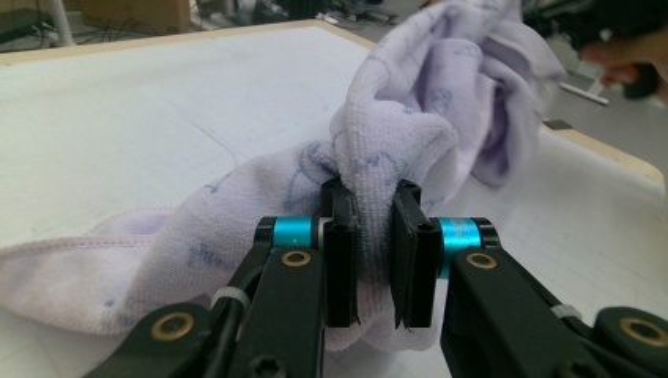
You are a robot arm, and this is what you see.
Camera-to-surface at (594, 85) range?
about 2802 millimetres
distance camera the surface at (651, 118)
about 2613 millimetres
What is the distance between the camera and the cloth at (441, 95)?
about 168 millimetres
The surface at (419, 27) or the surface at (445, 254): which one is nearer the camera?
the surface at (445, 254)
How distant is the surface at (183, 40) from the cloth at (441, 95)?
about 379 millimetres
